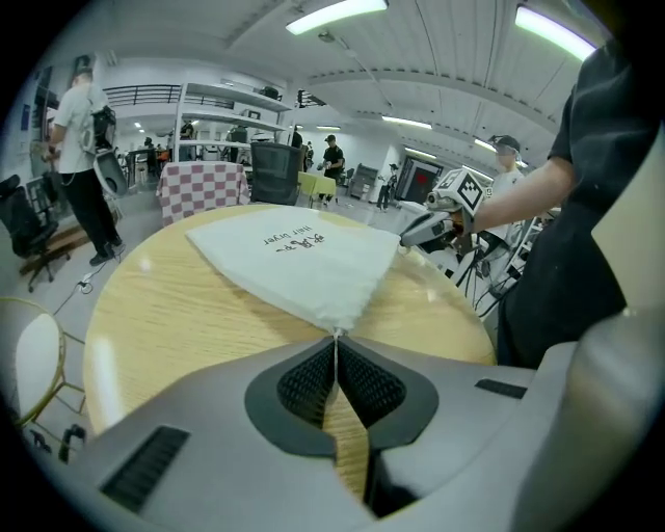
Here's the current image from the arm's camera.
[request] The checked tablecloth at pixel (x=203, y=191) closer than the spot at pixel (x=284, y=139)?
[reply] yes
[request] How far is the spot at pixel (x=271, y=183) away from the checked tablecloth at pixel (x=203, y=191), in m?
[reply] Somewhere around 0.67 m.
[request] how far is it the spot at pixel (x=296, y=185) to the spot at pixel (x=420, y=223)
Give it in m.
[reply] That's roughly 1.49 m.
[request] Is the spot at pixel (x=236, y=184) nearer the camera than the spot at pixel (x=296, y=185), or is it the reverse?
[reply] I'd say the spot at pixel (x=236, y=184).
